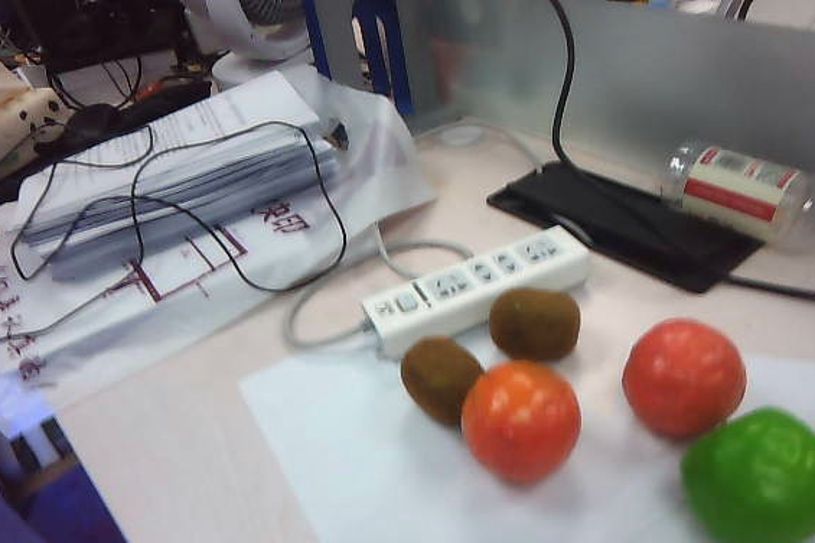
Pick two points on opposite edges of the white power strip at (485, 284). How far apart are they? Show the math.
Physical span: about 19.5 cm
Edge pixels: (375, 330), (583, 245)
Apparent span = sqrt((583 - 375)^2 + (330 - 245)^2) = 225 px
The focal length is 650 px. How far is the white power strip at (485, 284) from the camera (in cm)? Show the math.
Distance = focal length * physical span / apparent span = 650 * 19.5 / 225 = 56.3 cm
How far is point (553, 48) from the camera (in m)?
0.724
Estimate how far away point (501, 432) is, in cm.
39.5
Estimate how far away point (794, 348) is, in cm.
49.8
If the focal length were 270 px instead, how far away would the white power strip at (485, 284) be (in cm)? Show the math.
Distance = focal length * physical span / apparent span = 270 * 19.5 / 225 = 23.4 cm
